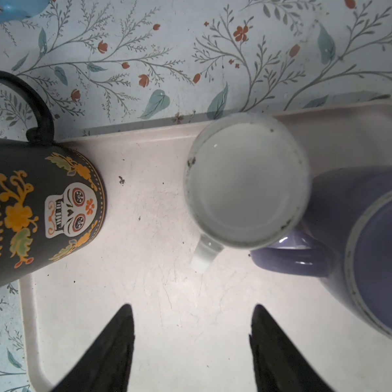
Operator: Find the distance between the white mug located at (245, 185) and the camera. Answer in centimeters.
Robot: Around 10 centimeters.
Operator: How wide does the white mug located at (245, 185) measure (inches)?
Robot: I'd say 2 inches.
